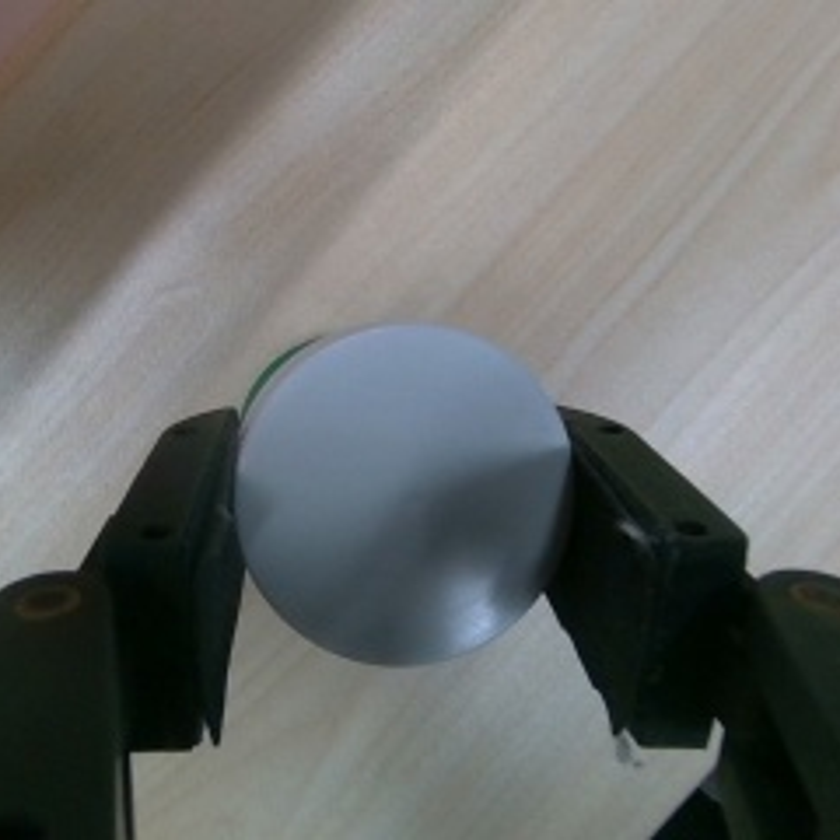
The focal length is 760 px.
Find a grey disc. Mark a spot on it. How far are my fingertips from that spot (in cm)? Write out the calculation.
Where the fingertips would meet: pixel (383, 470), depth ≈ 11.4 cm
Grey disc: pixel (404, 460), depth ≈ 8.1 cm
Ahead = object depth − fingertip depth = 8.1 − 11.4 = -3.3 cm
Right of the fingertips ≈ 0.0 cm
Down from the fingertips ≈ -0.3 cm
Straight-line distance = √(ahead² + right² + down²) = √((-3.3)² + 0.0² + (-0.3)²) = 3.3 cm
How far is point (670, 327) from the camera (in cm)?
14.8
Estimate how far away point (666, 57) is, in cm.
14.3
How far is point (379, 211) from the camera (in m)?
0.14
